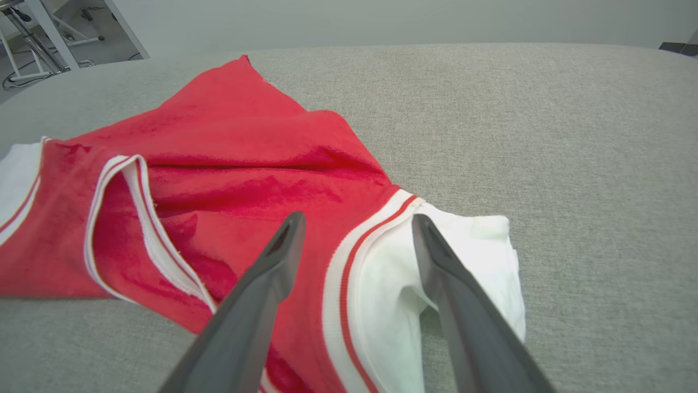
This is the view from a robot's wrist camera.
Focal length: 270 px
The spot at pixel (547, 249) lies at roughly 15.0 centimeters from the camera.
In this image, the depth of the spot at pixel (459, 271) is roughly 7.7 centimeters.
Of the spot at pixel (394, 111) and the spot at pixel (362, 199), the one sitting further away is the spot at pixel (394, 111).
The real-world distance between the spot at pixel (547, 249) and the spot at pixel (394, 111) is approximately 15.5 centimeters.
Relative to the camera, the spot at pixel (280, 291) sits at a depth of 8.1 centimeters.
